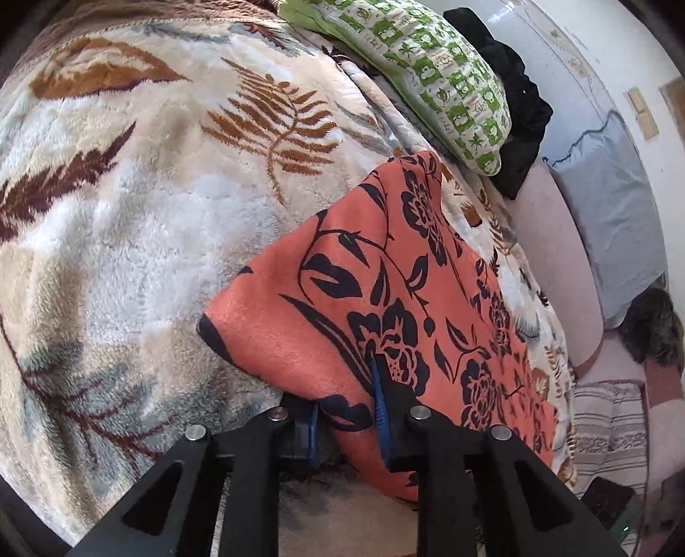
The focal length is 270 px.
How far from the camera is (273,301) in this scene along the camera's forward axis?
9.4 cm

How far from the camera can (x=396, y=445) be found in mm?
66

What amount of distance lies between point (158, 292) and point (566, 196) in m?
0.849

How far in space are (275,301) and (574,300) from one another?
792mm

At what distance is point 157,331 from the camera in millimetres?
83

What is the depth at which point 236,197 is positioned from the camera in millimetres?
127

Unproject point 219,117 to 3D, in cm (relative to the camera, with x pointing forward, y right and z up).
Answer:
(14.3, -8.2, 11.0)

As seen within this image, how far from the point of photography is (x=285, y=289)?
0.100m

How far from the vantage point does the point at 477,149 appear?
375 mm

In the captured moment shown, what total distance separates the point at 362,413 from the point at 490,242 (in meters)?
0.412

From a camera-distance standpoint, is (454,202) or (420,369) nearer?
(420,369)

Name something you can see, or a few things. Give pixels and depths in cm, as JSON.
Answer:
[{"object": "leaf-patterned fleece blanket", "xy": [126, 211], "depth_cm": 8.8}]

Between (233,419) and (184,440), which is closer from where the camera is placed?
(184,440)

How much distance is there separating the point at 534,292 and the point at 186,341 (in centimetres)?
68.1

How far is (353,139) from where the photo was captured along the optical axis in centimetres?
24.9

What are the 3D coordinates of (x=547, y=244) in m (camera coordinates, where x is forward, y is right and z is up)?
(0.506, 0.493, 0.090)

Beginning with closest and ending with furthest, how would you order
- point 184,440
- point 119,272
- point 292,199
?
point 184,440, point 119,272, point 292,199

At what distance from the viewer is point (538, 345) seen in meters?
0.438
